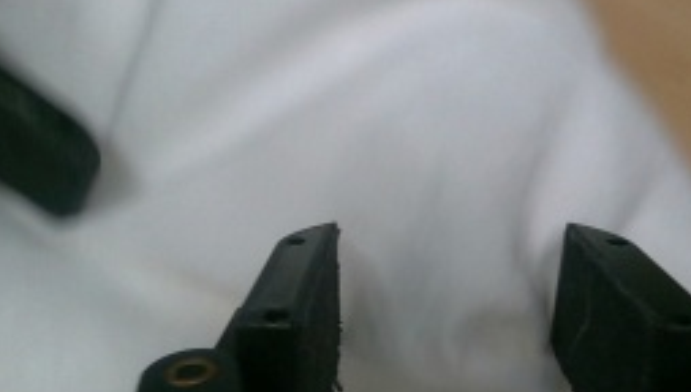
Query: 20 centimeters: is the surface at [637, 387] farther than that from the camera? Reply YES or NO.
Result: NO
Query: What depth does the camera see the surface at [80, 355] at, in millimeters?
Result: 182 millimeters
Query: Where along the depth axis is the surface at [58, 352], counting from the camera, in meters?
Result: 0.18 meters
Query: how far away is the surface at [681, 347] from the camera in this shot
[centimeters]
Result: 7 centimeters
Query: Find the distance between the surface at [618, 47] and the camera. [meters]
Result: 0.28 meters
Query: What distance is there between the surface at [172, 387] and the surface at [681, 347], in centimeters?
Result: 6 centimeters
